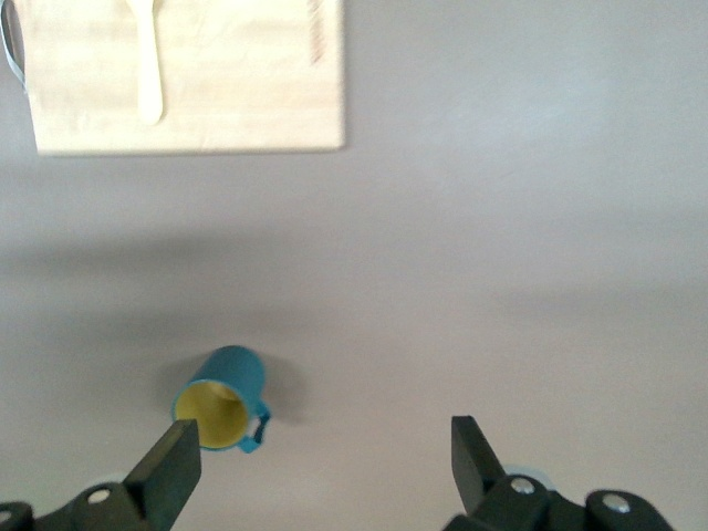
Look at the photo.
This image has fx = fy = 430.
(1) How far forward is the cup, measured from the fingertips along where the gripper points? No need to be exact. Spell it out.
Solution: thirty-two centimetres
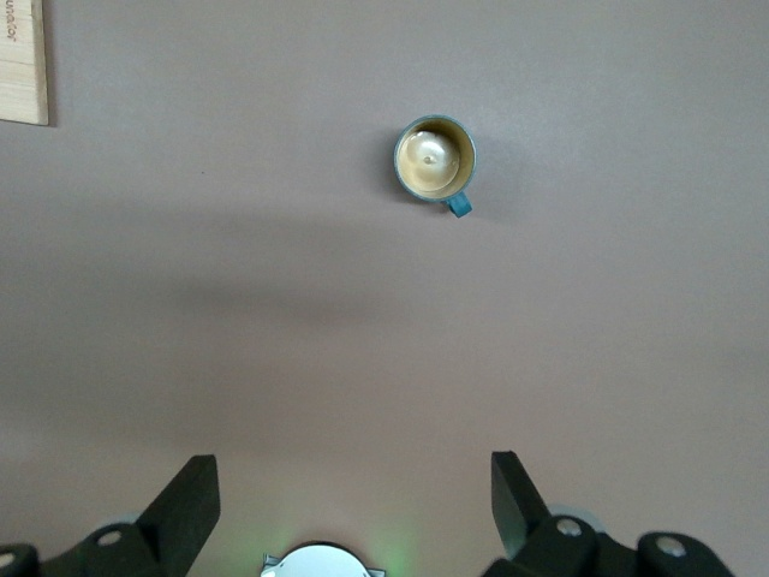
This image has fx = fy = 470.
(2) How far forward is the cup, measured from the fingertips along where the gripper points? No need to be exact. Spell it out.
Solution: forty centimetres
